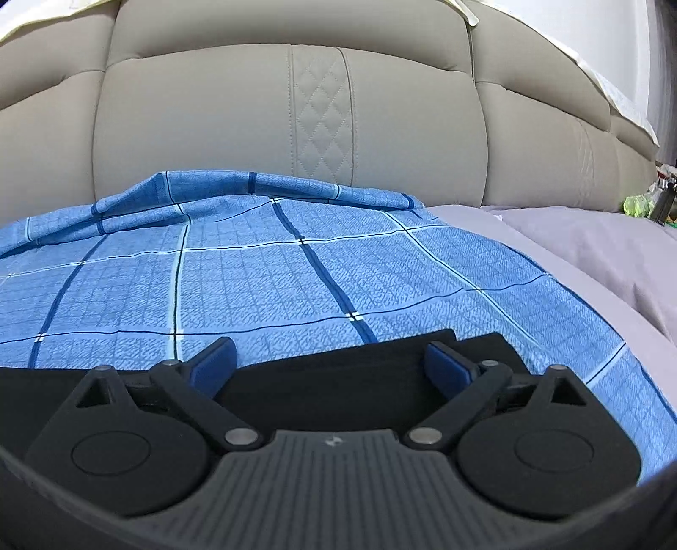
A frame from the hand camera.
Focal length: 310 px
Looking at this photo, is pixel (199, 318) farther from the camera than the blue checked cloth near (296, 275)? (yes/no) no
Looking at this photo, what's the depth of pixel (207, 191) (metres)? 0.339 metres
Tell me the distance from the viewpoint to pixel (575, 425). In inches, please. 1.9 inches
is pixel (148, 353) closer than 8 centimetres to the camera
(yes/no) no
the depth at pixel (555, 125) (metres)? 0.534 metres
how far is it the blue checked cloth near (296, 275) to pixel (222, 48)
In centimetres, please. 36.1 centimetres
